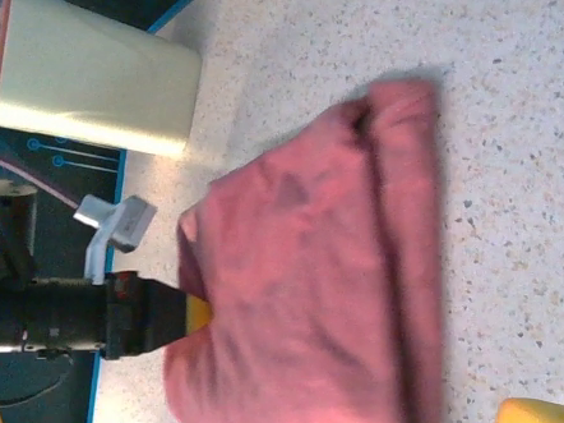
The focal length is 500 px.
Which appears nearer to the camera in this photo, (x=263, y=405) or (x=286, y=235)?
(x=263, y=405)

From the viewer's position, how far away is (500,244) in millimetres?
234

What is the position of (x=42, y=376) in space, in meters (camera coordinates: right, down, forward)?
(-0.359, 0.247, 0.708)

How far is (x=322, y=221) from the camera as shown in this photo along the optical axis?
308 mm

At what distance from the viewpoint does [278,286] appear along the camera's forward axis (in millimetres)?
335

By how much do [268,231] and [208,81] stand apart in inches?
9.79

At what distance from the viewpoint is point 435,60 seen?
284mm

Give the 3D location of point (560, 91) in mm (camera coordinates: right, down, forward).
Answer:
(118, -51, 224)

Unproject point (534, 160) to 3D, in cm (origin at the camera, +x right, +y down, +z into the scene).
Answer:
(11.0, -2.2, 22.9)

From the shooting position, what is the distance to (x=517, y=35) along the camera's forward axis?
0.246 metres

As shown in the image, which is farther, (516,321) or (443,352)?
(443,352)

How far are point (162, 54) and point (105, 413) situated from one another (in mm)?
488

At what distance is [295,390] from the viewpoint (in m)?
0.285

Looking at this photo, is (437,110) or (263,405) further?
(263,405)

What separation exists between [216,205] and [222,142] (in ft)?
0.398

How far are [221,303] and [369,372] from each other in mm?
171

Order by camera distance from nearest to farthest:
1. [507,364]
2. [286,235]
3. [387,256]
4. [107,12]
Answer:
[507,364] < [387,256] < [286,235] < [107,12]

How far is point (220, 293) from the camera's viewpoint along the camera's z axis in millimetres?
392

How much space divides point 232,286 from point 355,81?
17.2 centimetres

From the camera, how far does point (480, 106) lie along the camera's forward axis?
25.5 cm

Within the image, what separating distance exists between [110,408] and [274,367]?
1.494ft

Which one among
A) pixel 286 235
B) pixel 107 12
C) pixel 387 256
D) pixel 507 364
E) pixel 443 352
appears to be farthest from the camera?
pixel 107 12

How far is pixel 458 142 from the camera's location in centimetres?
26.2
